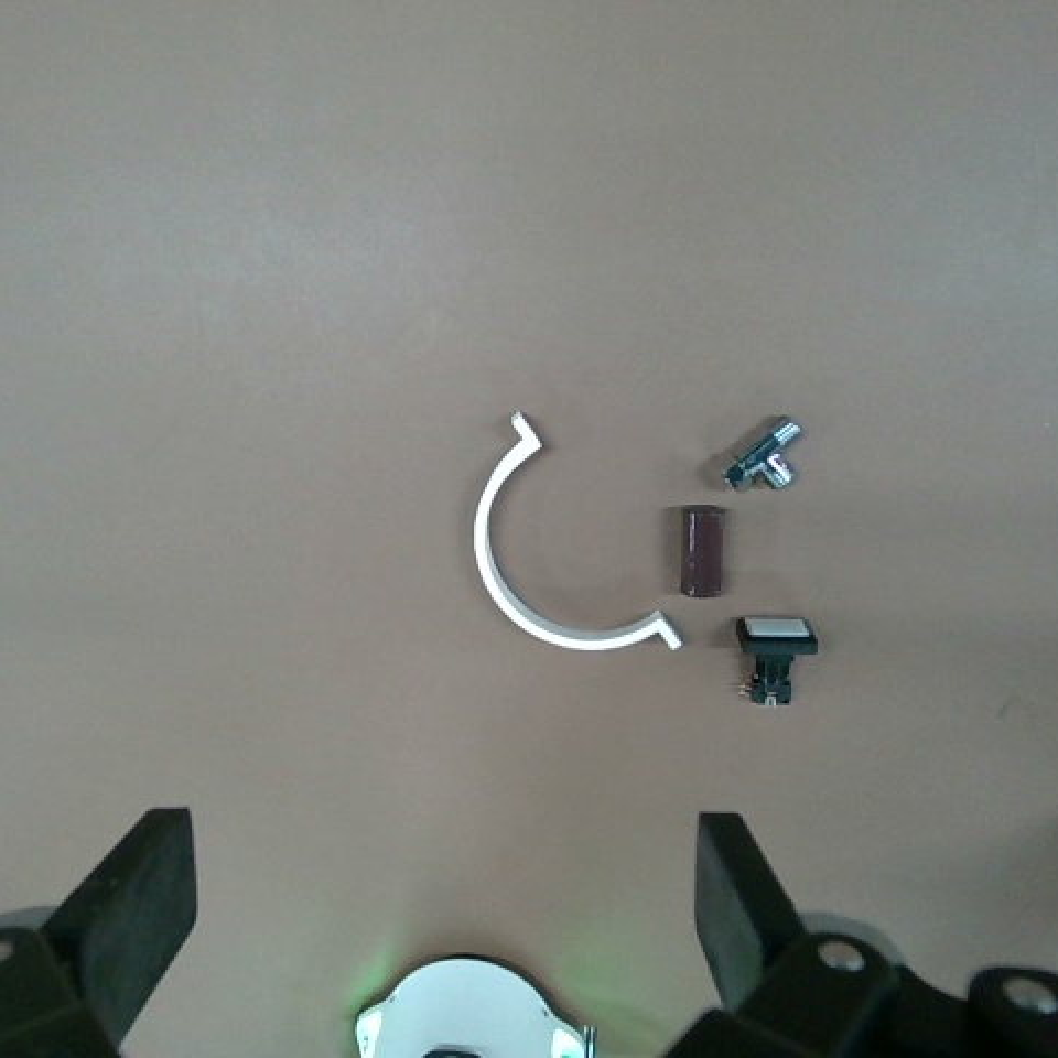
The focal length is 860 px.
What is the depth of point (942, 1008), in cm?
10.2
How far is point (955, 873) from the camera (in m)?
0.64
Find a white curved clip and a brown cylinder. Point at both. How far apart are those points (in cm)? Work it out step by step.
White curved clip: at (651, 627), depth: about 60.3 cm
Brown cylinder: at (704, 523), depth: about 58.3 cm
Difference in the image plane: about 8.0 cm
Depth difference = 60.3 - 58.3 = 2.0 cm
Total distance = sqrt(difference in the image plane^2 + depth difference^2) = sqrt(8.0^2 + 2.0^2) = 8.2 cm
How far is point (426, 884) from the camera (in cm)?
68.8
